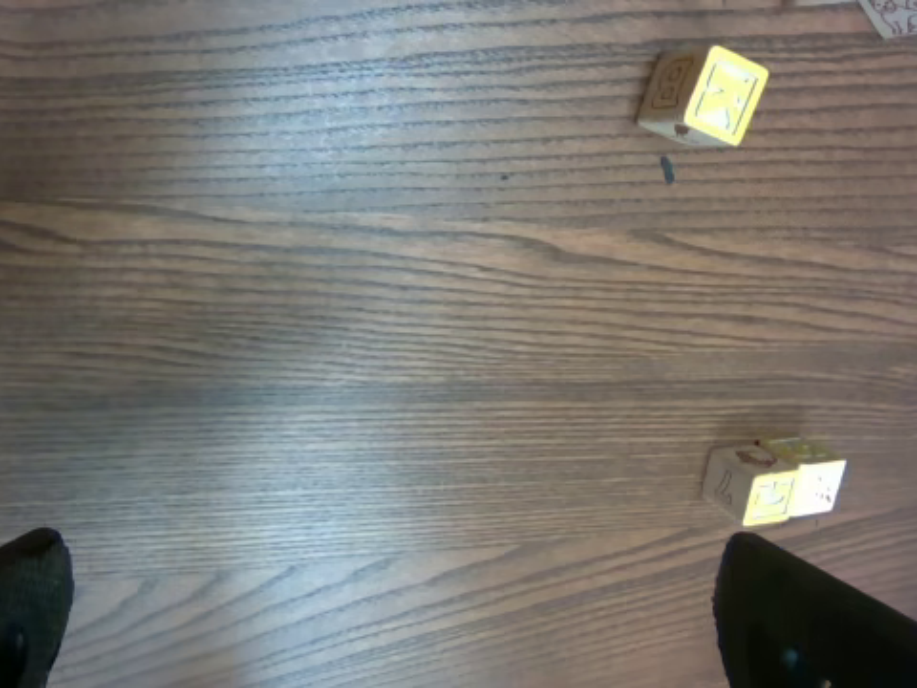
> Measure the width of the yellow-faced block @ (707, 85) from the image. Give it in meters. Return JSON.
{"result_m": 0.04}
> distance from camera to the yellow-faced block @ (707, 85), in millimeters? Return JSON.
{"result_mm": 234}
